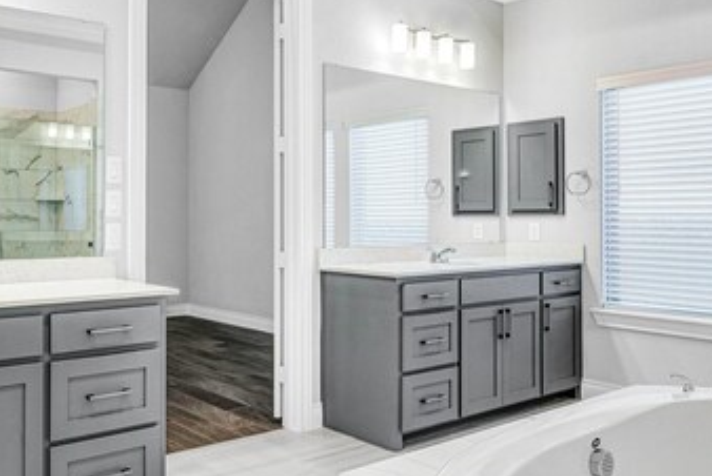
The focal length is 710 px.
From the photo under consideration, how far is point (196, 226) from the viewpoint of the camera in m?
7.42

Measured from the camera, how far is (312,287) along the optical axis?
3.77 metres

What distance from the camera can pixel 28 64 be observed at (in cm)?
265

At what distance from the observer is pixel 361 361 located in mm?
3620

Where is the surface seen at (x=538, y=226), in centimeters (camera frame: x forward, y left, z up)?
(481, -113, 7)

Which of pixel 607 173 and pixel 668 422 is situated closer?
pixel 668 422

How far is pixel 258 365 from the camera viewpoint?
524 cm

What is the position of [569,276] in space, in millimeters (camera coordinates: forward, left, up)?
(4536, -1241, -233)

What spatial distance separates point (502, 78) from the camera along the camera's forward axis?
4.99 meters

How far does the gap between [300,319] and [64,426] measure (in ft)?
5.42

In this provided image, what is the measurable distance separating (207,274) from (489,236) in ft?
11.2

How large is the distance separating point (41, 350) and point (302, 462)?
4.87 ft

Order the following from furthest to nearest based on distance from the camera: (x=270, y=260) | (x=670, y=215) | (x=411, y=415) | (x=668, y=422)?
(x=270, y=260), (x=670, y=215), (x=411, y=415), (x=668, y=422)

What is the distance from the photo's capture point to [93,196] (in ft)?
9.32

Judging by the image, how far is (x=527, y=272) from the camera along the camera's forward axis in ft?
13.9

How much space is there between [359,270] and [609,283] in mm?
1725

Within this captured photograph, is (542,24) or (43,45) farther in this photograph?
(542,24)

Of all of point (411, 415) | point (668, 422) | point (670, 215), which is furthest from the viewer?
point (670, 215)

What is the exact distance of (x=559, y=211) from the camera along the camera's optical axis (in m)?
4.71

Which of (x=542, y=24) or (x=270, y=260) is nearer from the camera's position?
(x=542, y=24)

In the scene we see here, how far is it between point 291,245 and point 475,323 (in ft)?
3.42

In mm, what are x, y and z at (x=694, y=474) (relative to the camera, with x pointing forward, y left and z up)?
(2496, -1054, -758)

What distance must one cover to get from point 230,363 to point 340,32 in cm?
261
